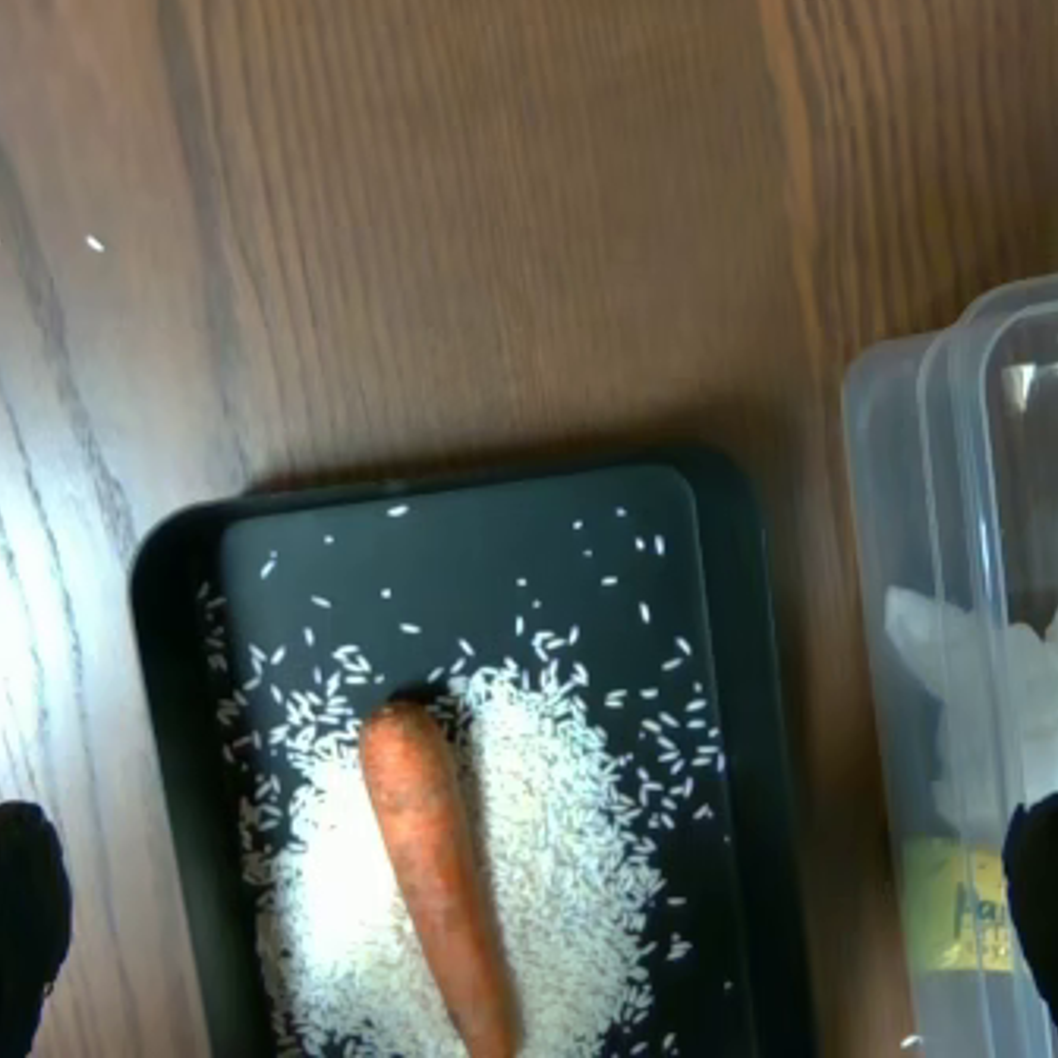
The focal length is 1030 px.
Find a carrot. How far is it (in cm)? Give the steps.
Pixel: (407, 763)
Edge pixels: (400, 894), (476, 872)
Size in pixels = √((476 - 400)² + (894 - 872)²) = 79 px
Real size ≈ 2.5 cm
Distance = focal length · real size / size in pixels = 1030 · 2.5 / 79 = 32.6 cm
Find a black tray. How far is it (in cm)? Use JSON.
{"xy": [483, 533], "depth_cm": 33.9}
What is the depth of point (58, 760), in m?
0.332
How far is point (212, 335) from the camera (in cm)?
32.5
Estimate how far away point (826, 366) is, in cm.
35.0
